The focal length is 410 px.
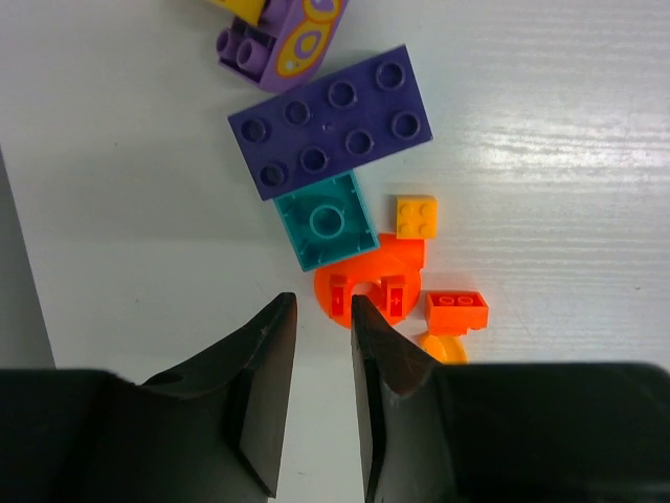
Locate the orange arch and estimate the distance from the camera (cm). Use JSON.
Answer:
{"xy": [366, 281], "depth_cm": 17.4}

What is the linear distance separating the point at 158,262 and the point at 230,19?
0.351 feet

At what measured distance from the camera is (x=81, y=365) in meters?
0.21

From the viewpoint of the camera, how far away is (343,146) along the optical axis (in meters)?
0.14

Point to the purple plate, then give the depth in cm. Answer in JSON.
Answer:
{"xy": [330, 119], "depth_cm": 13.6}

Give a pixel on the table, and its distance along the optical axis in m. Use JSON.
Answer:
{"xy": [544, 157], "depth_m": 0.158}

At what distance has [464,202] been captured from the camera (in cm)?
16.7

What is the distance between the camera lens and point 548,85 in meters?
0.15

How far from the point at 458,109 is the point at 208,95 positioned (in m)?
0.10

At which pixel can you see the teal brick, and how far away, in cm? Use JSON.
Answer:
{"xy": [327, 222], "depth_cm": 15.3}

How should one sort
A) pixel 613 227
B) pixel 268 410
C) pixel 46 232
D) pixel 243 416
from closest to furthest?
pixel 243 416 → pixel 268 410 → pixel 613 227 → pixel 46 232

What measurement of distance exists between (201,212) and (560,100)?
150mm

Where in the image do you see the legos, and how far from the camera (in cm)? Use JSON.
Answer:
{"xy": [418, 217], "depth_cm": 16.2}

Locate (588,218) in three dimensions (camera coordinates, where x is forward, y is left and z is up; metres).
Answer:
(0.164, -0.102, 0.016)

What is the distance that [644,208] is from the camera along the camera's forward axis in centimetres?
16.1

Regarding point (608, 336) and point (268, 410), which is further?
point (608, 336)

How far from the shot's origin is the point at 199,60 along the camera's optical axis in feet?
0.52

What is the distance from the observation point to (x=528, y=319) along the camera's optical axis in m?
0.18

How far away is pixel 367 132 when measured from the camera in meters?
0.13

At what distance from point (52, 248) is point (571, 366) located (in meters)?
0.22

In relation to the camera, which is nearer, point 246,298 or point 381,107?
point 381,107

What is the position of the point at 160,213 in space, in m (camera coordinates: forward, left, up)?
(0.180, 0.078, 0.019)
